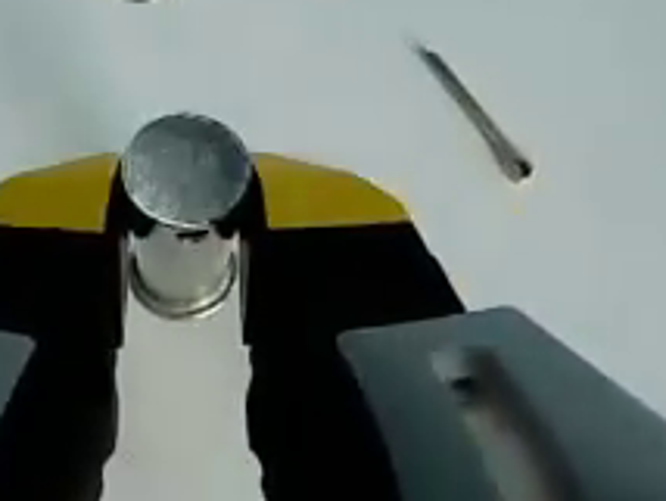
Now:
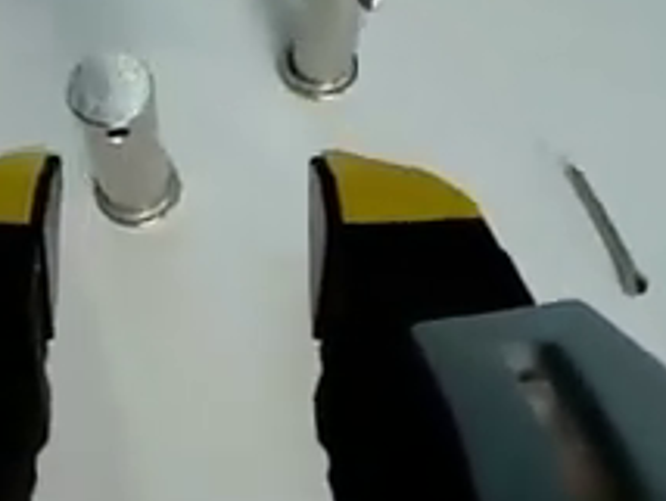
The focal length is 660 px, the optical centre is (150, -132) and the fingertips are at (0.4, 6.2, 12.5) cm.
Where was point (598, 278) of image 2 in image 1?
[474, 165]
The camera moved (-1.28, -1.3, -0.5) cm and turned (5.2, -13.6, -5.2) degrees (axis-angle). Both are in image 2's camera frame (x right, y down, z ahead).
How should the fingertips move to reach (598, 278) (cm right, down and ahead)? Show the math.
Match in image 1: (474, 165)
Lens distortion: too large to triangulate
Depth ~ 13.4 cm
Right of the camera ~ 13.4 cm
Down from the camera ~ 12.3 cm
From the fingertips = (right, down, depth) - fingertips = (13.4, 12.3, 13.4) - (0.4, 6.2, 12.5) = (13.0, 6.1, 0.9) cm
Would the fingertips close on that exact spot? no
